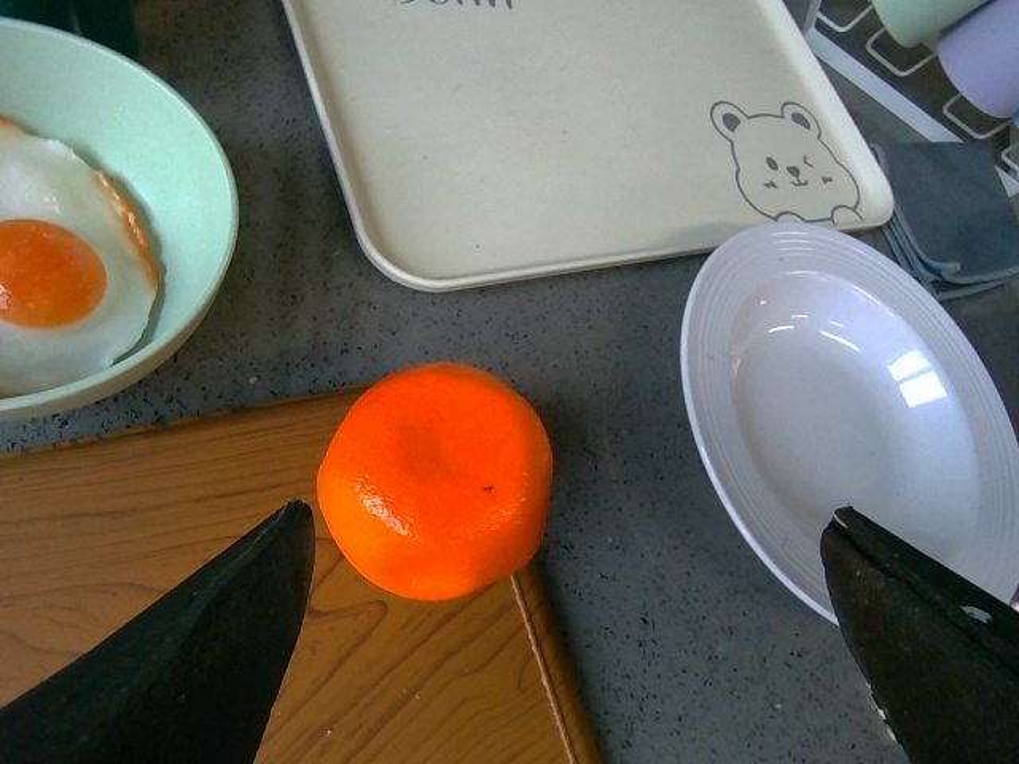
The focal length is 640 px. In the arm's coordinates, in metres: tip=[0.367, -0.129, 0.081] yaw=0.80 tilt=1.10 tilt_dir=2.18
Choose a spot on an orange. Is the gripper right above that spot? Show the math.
Orange: at (437, 465)
Going straight down, the gripper lands at: (376, 651)
Gap right in the picture: about -0.002 m
Gap up in the picture: about 0.041 m
Picture right, in the arm's axes = (cos(yaw), sin(yaw)) = (cos(0.80), sin(0.80)) = (0.697, 0.717)
Picture up, in the arm's axes = (-sin(yaw), cos(yaw)) = (-0.717, 0.697)
Move = gap right * picture right + gap up * picture up = -0.002 * (0.697, 0.717) + 0.041 * (-0.717, 0.697) = (-0.031, 0.027) m
Target = tip + move = (0.367, -0.129) + (-0.031, 0.027) = (0.336, -0.102) m
Distance to move = sqrt((-0.031)^2 + 0.027^2) = 0.041 m
Lined up (within 0.02 m)? 0.041 >= 0.02, so no
